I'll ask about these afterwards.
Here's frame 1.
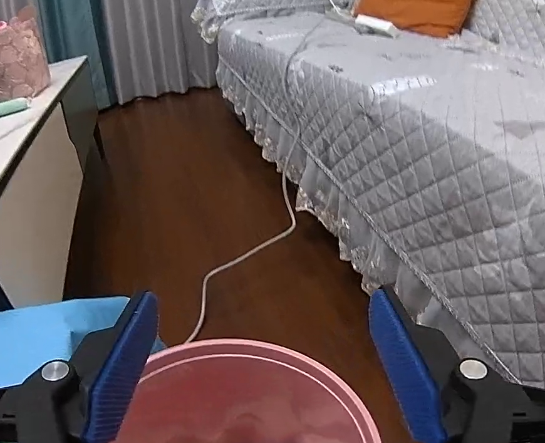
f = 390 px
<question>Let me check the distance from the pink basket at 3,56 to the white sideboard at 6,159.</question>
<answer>41.7 centimeters.</answer>
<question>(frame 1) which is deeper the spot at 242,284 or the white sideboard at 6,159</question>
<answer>The spot at 242,284.</answer>
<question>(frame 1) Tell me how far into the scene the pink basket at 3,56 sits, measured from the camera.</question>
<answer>62.4 centimeters.</answer>
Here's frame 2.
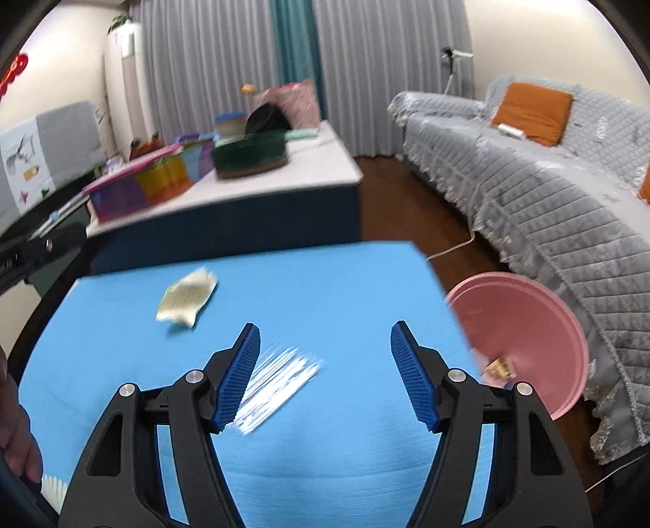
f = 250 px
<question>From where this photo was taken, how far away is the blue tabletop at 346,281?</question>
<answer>30.4 centimeters.</answer>
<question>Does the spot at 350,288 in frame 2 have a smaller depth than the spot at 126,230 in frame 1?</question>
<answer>Yes.</answer>
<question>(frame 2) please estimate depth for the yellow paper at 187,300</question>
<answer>26.8 centimeters.</answer>
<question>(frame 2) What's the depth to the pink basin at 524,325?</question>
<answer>31.6 centimeters.</answer>
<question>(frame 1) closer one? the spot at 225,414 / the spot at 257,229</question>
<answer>The spot at 225,414.</answer>
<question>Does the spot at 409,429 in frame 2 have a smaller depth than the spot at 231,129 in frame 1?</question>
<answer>Yes.</answer>
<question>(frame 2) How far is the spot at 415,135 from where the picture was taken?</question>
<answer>124.7 centimeters.</answer>
